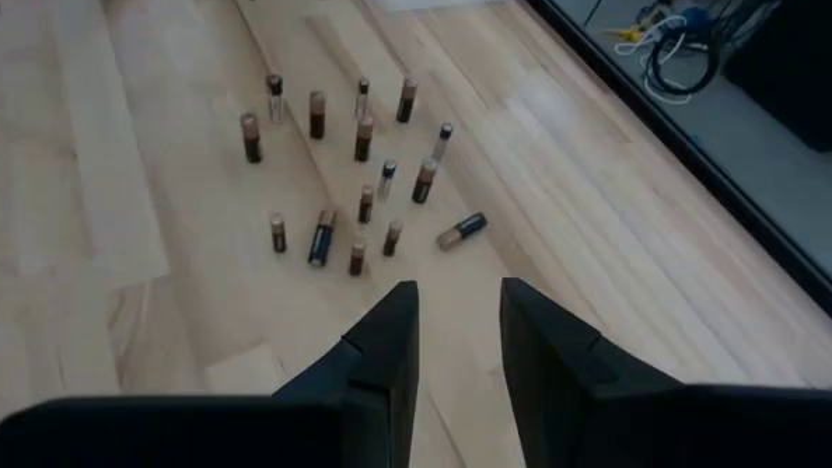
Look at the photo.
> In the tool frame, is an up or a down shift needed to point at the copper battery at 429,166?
Move down.
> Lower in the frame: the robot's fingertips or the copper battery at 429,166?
In the frame, the robot's fingertips appear lower than the copper battery at 429,166.
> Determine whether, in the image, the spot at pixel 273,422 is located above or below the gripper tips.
In the image, the spot at pixel 273,422 is below the gripper tips.
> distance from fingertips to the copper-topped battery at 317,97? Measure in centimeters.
Distance is 32.6 centimeters.
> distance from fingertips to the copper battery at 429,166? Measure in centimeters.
Distance is 27.5 centimeters.
